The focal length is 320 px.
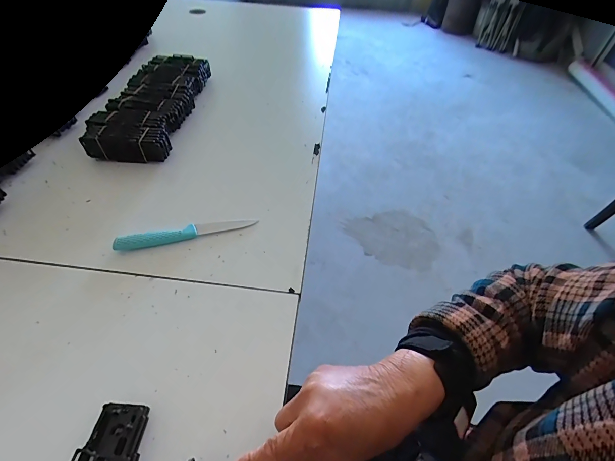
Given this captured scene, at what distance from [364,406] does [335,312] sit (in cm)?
96.3

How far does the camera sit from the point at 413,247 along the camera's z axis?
1443 mm

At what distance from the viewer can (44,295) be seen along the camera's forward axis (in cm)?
36.5

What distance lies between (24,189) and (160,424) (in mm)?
424

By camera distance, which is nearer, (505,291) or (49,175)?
(505,291)

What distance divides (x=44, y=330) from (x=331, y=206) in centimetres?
132.3

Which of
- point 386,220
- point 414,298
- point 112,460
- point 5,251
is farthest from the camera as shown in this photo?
point 386,220

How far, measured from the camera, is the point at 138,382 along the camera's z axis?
31.0 cm

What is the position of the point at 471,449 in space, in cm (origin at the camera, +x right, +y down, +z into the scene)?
(16.1, 21.4, 31.0)

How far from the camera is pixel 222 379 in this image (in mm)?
313

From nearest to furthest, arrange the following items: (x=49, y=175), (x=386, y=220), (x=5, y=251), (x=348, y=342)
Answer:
(x=5, y=251), (x=49, y=175), (x=348, y=342), (x=386, y=220)

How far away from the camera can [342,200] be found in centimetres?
158.7

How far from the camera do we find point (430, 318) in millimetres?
316

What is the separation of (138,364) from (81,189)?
1.023 feet

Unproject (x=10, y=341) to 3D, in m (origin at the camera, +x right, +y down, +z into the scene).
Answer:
(-0.307, 0.115, 0.327)

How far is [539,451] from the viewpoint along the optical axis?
8.75 inches

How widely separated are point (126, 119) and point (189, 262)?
1.002 ft

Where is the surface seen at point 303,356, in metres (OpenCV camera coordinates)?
(-0.012, 0.417, 1.047)

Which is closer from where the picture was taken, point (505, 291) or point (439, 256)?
point (505, 291)

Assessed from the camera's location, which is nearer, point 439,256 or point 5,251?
point 5,251

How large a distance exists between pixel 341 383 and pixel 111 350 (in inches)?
9.51

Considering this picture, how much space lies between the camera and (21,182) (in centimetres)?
48.8

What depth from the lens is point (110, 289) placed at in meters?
0.372
